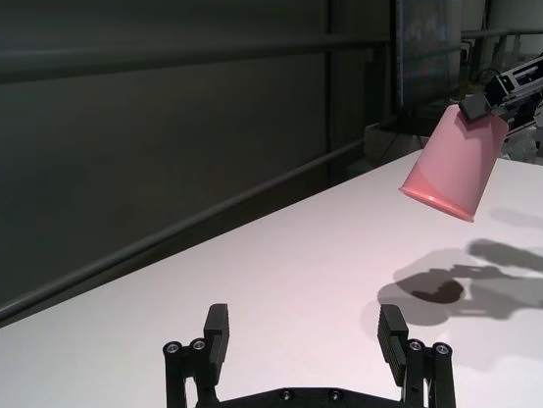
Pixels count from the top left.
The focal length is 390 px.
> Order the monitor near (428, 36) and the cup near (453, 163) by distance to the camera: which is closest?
cup
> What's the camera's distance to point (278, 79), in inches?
48.6
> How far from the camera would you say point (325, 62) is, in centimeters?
140.3
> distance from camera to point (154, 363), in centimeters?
31.6
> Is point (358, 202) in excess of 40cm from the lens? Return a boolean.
true
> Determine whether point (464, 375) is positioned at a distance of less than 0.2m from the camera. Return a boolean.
false
